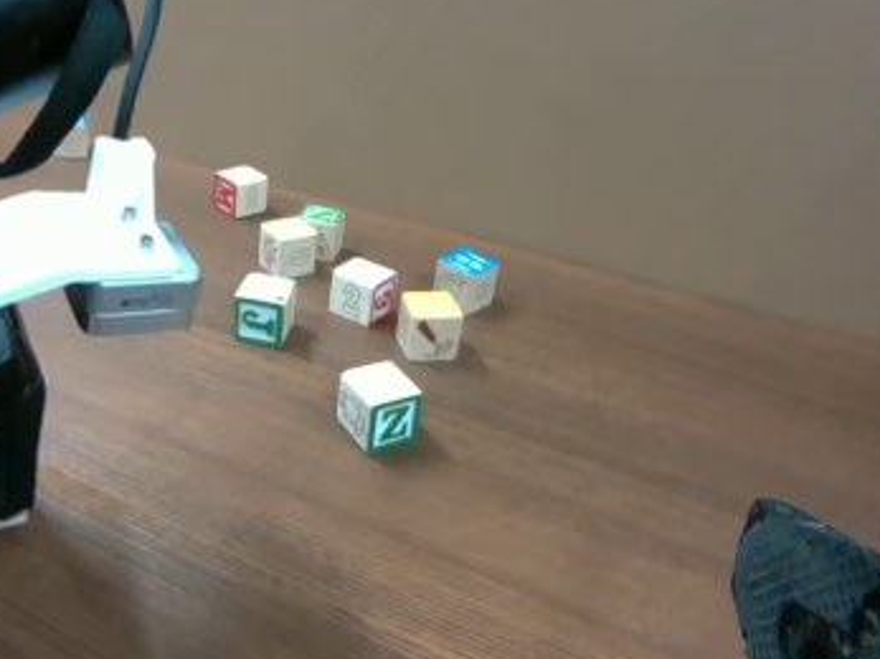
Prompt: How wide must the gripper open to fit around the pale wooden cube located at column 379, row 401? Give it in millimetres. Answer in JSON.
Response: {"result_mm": 44}

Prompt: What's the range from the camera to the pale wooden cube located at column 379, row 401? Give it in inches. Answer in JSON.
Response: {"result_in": 15.4}

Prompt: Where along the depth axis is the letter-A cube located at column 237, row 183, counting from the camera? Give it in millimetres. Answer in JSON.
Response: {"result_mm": 628}

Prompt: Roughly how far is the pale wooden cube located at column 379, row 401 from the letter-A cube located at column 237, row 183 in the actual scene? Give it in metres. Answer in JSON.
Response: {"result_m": 0.283}

